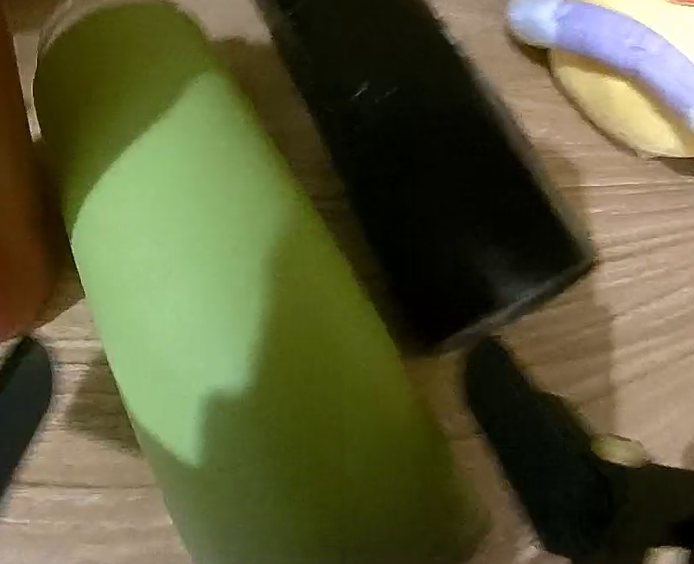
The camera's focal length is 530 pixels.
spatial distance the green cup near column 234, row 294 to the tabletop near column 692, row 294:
0.261 m
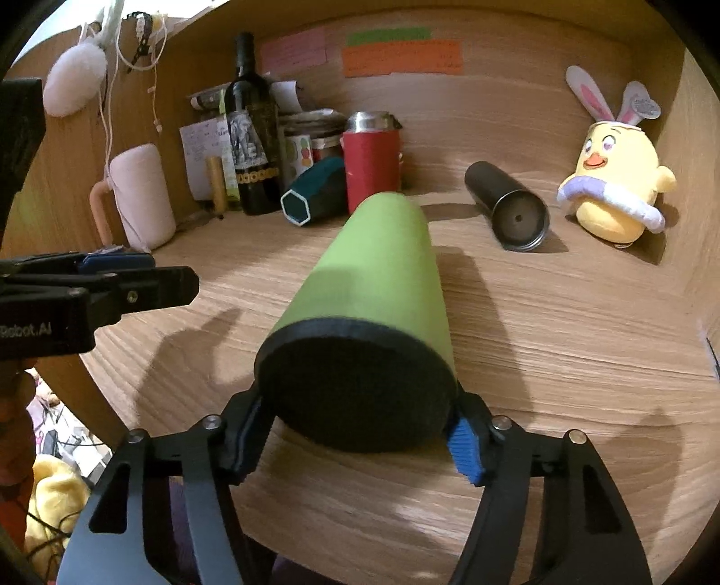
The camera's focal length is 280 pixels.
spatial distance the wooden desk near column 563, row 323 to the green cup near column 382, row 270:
0.145 m
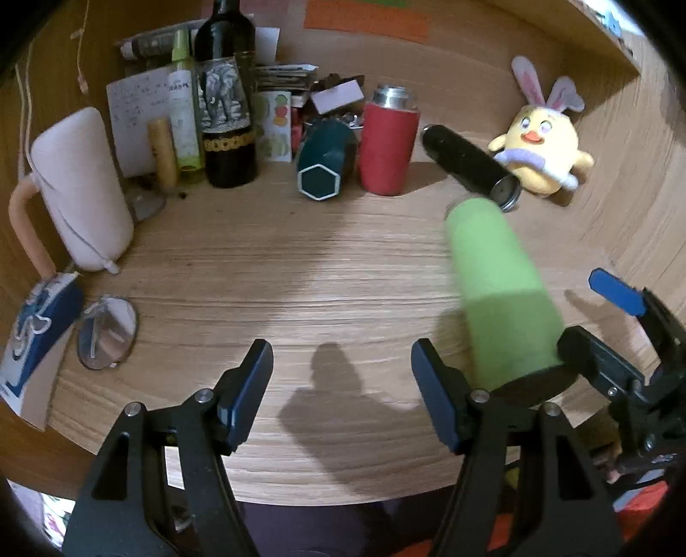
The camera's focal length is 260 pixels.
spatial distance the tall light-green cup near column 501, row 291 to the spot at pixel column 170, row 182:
0.382 m
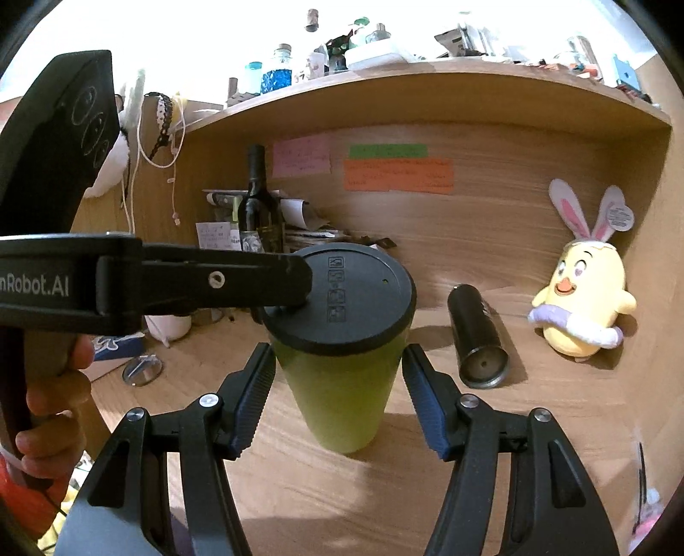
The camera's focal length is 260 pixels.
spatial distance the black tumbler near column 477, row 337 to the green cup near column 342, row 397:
0.232 m
